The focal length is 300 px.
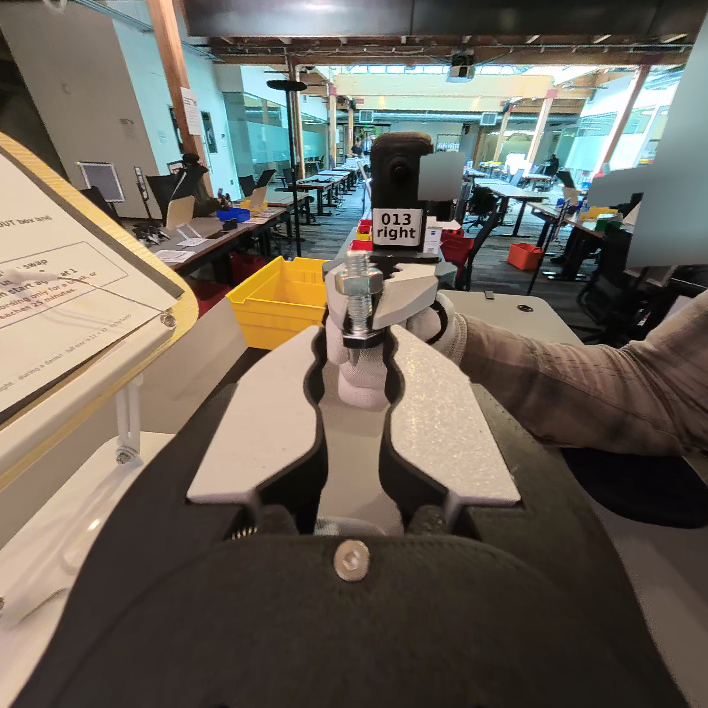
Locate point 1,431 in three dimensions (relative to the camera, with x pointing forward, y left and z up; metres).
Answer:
(0.146, 0.173, -0.038)

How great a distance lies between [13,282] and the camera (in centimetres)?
19.7

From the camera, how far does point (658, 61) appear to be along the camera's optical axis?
481.0 cm

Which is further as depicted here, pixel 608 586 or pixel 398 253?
pixel 398 253

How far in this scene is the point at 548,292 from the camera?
139.09 inches

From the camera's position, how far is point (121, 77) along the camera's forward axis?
15.610ft

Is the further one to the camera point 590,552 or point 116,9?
point 116,9

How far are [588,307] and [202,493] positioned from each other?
10.480 feet

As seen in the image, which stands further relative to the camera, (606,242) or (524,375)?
(606,242)

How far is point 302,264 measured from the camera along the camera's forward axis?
24.73 inches

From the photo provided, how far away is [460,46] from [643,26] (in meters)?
3.079

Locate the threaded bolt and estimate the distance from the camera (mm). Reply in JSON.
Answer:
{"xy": [357, 302], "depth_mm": 118}

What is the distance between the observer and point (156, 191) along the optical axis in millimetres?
3215

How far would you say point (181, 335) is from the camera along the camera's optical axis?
274 mm

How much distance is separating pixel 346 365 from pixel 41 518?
0.329 m

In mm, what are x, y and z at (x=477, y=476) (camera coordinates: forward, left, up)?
(66, -27, -27)

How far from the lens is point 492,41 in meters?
4.886

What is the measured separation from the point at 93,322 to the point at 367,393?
0.686ft
